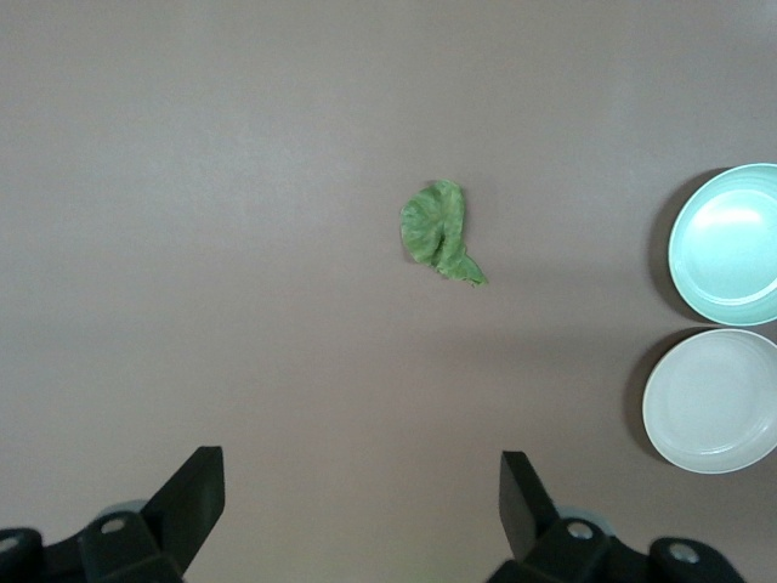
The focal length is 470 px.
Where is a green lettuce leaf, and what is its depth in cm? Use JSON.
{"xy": [432, 215], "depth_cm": 59.1}
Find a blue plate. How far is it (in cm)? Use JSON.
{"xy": [724, 233], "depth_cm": 58.8}
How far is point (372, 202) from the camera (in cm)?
59.9
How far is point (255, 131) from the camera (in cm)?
58.7
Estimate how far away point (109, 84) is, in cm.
58.1
